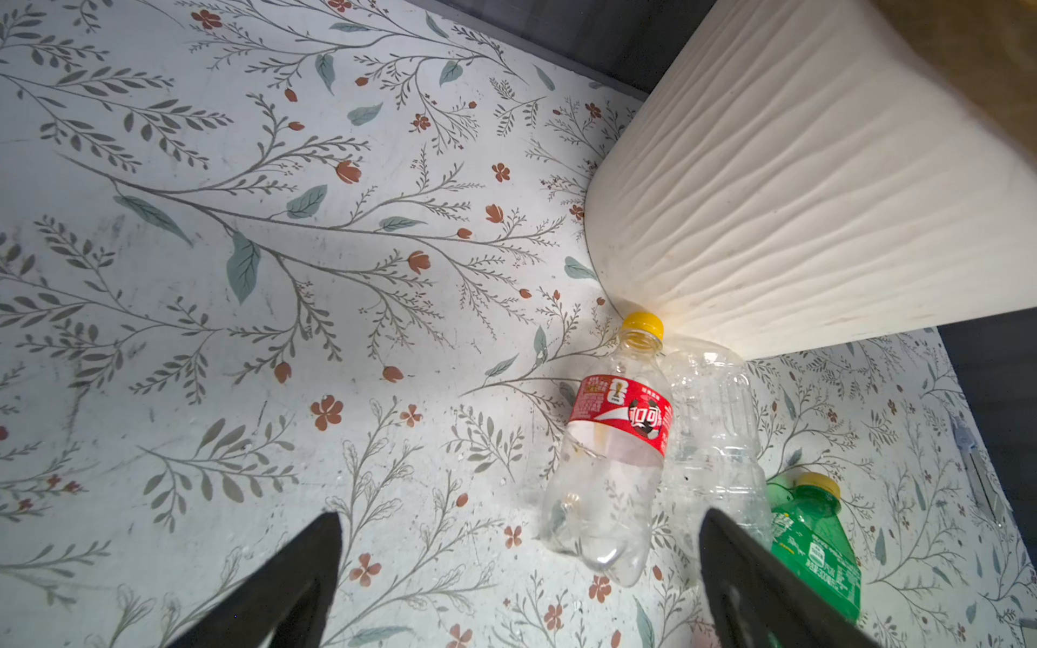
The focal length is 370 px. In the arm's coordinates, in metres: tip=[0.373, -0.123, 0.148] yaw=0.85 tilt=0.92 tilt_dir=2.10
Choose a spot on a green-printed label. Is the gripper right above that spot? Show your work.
Green-printed label: pixel (826, 570)
Where the gripper would land: (426, 506)
Gap right in the picture ≈ 0.284 m
Gap up in the picture ≈ -0.046 m
Picture right, in the arm's axes = (cos(yaw), sin(yaw)) = (cos(0.85), sin(0.85)) = (0.660, 0.751)
Picture up, in the arm's axes = (-sin(yaw), cos(yaw)) = (-0.751, 0.660)
Move = gap right × picture right + gap up × picture up = 0.284 × (0.660, 0.751) + (-0.046) × (-0.751, 0.660) = (0.222, 0.183) m
Goal = tip + move = (0.373, -0.123) + (0.222, 0.183) = (0.595, 0.060) m
Distance to move = √(0.222² + 0.183²) = 0.288 m
Lined up (within 0.02 m)? 0.288 ≥ 0.02, so no
